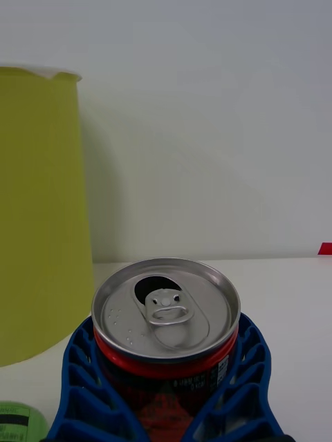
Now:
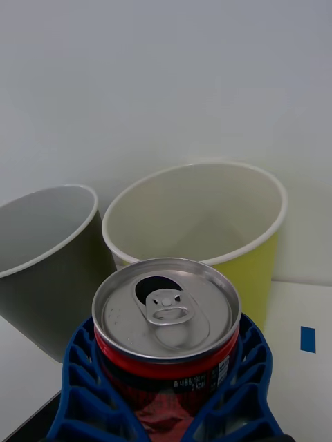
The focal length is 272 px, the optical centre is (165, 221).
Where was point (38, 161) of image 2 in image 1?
out of view
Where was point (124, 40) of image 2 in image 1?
out of view
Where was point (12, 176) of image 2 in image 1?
out of view
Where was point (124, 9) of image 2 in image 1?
out of view
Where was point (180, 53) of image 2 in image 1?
out of view
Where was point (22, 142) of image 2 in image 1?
out of view
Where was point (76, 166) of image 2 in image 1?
out of view
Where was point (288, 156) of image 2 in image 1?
[116, 83]
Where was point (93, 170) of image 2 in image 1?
out of view
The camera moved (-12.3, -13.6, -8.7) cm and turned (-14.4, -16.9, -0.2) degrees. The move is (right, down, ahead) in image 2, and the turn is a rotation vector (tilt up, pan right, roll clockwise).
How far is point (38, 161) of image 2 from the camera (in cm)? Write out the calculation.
Same point in image 1: out of view, so can't triangulate
Estimated depth ≈ 50.2 cm
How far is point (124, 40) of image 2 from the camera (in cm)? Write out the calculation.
Same point in image 1: out of view, so can't triangulate
Estimated depth ≈ 32.2 cm
